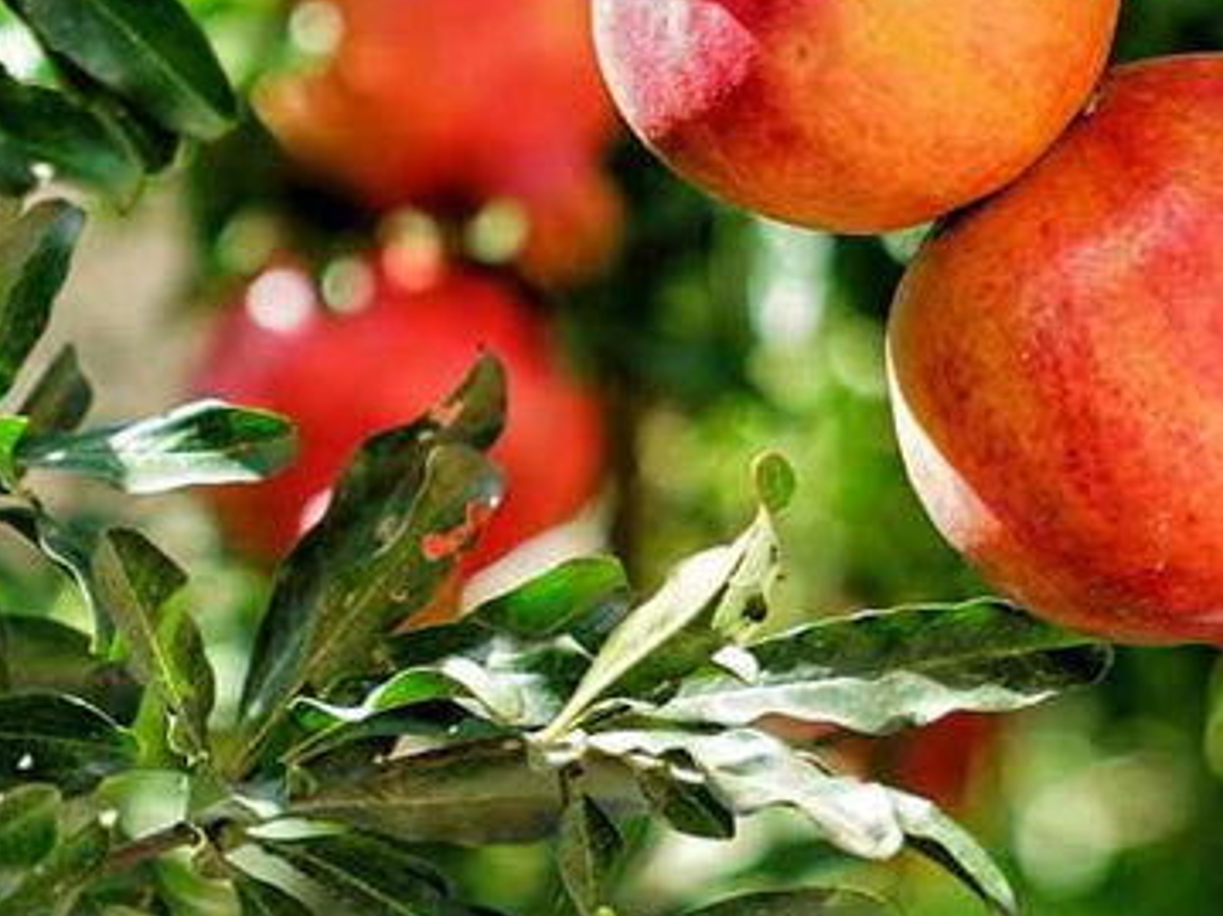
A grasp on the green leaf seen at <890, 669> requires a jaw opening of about 15 mm.
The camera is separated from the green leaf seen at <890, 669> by 691 mm.
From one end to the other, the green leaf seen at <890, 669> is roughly 59 mm.
